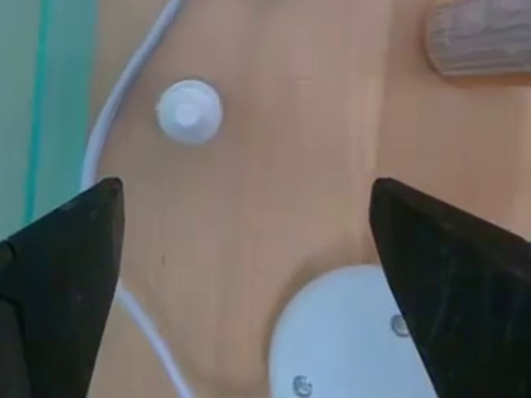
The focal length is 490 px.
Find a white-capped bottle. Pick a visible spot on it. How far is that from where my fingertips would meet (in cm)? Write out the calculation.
Where the fingertips would meet: at (242, 212), depth ≈ 10.9 cm
White-capped bottle: at (189, 109), depth ≈ 12.6 cm
Forward = object depth − fingertip depth = 12.6 − 10.9 = 1.7 cm
Right of the fingertips ≈ -1.2 cm
Down from the fingertips ≈ -2.3 cm
Distance = √(forward² + right² + down²) = √(1.7² + (-1.2)² + (-2.3)²) = 3.1 cm
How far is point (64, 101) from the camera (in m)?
0.17
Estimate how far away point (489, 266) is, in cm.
7.1
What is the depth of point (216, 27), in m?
0.16
